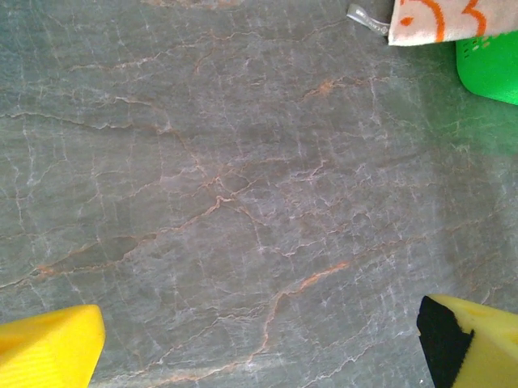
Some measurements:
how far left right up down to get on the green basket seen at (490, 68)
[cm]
Right by 25.2 cm / up by 4.6 cm.
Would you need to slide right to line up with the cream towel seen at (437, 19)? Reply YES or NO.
YES.
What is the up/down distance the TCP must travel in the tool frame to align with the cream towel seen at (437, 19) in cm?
Up by 9.4 cm.
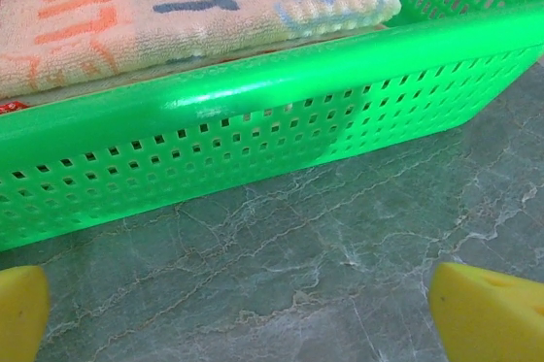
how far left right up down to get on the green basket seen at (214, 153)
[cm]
Left by 0.9 cm / up by 0.7 cm.
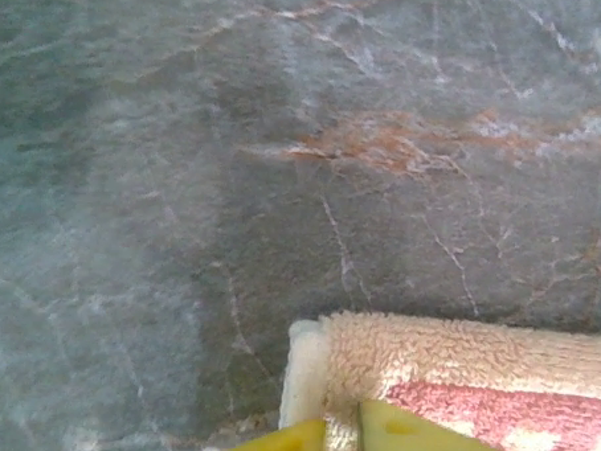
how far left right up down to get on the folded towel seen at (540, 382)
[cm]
Right by 3.8 cm / up by 0.4 cm.
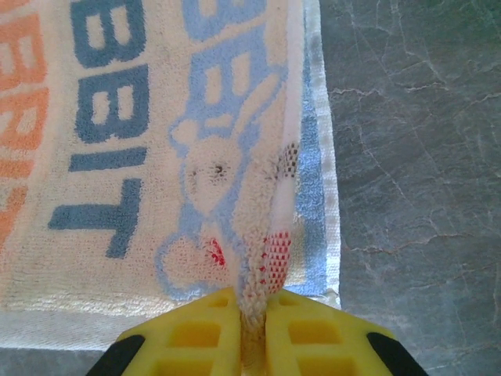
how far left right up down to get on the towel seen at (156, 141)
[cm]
Left by 4.4 cm / up by 3.1 cm.
